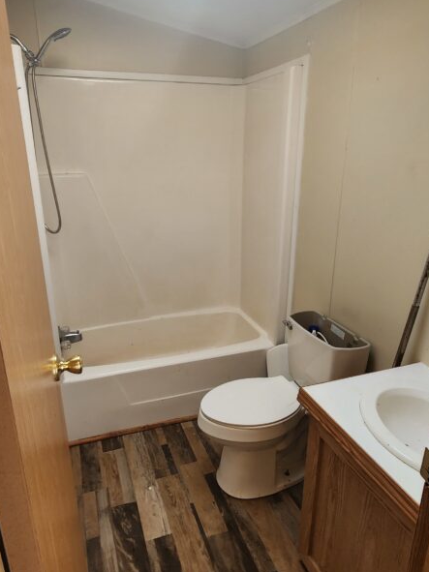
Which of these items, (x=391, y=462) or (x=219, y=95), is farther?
(x=219, y=95)

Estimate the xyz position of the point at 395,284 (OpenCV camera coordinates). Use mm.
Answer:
(707, -9, 1520)

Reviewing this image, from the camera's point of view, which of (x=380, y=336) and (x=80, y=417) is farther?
(x=80, y=417)

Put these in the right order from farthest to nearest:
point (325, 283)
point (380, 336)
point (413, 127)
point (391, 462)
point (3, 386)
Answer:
point (325, 283), point (380, 336), point (413, 127), point (391, 462), point (3, 386)

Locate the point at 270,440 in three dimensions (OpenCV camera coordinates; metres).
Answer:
(0.24, 0.66, 1.66)

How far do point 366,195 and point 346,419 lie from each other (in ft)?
3.03

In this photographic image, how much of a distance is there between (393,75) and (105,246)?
1.88 m

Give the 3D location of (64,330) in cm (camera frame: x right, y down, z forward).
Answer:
(-58, 17, 148)

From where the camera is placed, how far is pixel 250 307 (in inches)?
108

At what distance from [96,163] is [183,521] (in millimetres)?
2032

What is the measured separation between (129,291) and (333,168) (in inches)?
63.1

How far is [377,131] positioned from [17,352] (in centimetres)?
152

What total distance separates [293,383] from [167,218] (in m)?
1.42

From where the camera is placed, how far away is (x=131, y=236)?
103 inches

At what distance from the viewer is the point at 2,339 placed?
429 mm

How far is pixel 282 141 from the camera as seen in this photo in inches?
81.4

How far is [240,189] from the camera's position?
2724mm

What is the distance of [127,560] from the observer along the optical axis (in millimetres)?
1518

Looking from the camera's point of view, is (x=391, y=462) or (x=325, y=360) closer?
(x=391, y=462)

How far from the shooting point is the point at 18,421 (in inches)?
18.8

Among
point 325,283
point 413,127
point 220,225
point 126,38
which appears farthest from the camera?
point 220,225

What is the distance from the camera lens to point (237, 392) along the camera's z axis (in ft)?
6.03

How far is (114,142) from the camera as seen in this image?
2.43 metres
